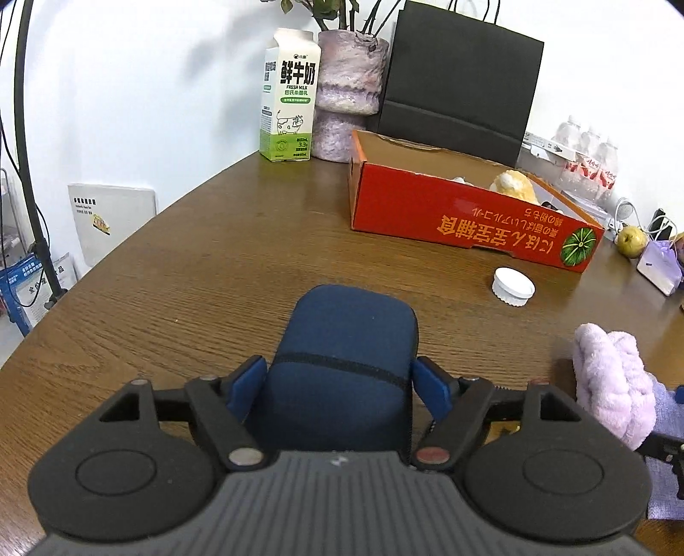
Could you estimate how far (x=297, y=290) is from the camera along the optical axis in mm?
230

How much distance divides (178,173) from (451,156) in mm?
645

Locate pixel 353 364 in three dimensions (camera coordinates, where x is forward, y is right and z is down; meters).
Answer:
(0.143, 0.006, 0.036)

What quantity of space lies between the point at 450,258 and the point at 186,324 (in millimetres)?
244

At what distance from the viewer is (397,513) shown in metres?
0.044

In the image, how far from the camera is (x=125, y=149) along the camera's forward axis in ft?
2.206

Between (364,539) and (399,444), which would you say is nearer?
(364,539)

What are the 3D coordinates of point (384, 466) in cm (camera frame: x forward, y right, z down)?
(5.7, 0.9, 3.7)

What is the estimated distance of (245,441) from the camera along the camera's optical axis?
6.5 centimetres

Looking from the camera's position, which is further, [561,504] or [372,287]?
[372,287]

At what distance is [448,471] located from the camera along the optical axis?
5.7 centimetres

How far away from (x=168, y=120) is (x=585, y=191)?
3.222 feet

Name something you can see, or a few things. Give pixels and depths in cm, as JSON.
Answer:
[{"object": "navy blue zip case", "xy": [346, 341], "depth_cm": 15.5}, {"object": "open red cardboard box", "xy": [462, 218], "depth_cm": 30.2}, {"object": "yellow plush toy", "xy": [514, 183], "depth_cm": 33.9}, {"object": "white lid", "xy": [514, 286], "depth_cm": 25.0}, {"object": "wooden table", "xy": [192, 257], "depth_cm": 24.4}, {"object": "milk carton", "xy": [289, 95], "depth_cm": 43.6}]

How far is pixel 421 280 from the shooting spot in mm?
263

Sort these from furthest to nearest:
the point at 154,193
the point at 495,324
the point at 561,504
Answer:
the point at 154,193 > the point at 495,324 > the point at 561,504

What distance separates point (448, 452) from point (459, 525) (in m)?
0.023

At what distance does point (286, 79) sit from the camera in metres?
0.417

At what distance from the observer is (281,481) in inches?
2.03
